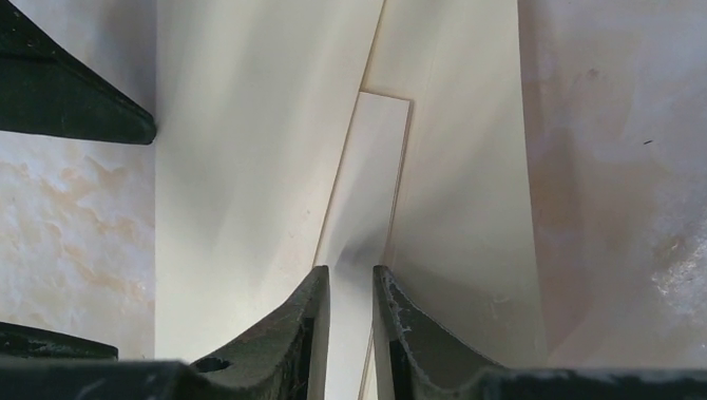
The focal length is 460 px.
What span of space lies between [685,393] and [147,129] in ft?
0.608

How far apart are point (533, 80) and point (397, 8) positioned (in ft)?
0.142

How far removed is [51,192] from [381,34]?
7.81 inches

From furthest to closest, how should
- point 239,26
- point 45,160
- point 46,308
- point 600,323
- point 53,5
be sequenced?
point 46,308
point 45,160
point 53,5
point 239,26
point 600,323

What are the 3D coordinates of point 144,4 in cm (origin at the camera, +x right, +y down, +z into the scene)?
(-8.0, -7.4, 17.7)

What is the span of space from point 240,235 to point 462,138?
95 millimetres

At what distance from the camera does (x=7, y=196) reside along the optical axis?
0.847 feet

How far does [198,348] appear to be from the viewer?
8.14 inches

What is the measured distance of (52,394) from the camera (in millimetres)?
32

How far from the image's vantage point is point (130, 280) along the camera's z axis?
221 millimetres

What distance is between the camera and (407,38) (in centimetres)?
13.0

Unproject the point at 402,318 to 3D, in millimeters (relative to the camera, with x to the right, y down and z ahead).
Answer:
(11, 25, 97)

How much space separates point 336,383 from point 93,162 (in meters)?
0.150

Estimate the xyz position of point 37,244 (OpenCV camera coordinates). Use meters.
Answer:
(-0.176, 0.025, 0.255)

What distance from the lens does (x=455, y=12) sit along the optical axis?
0.403 feet

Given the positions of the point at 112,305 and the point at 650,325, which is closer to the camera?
the point at 650,325

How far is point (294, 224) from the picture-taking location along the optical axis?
164 millimetres

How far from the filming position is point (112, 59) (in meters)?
0.191

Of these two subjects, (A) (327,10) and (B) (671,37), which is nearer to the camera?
(B) (671,37)

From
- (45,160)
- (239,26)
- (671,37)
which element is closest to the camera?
(671,37)

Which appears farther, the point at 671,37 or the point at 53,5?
the point at 53,5

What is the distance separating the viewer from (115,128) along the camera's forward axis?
176 millimetres

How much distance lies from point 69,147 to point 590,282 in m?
0.228
